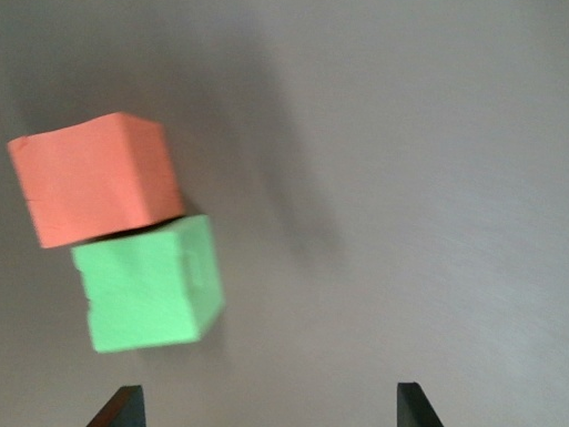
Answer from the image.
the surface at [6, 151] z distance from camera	29.5 centimeters
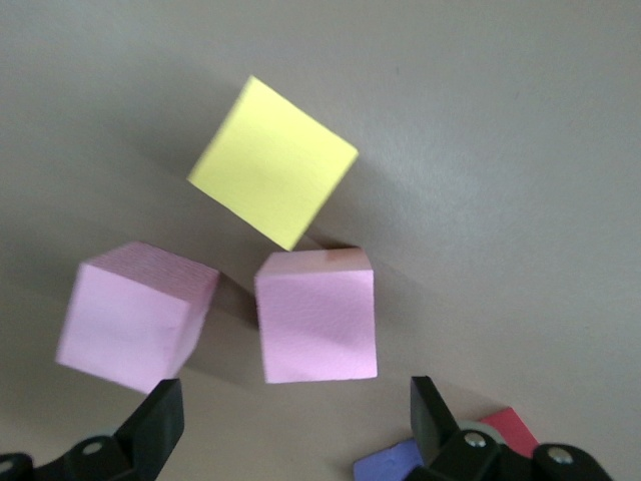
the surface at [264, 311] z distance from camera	20.5 centimeters
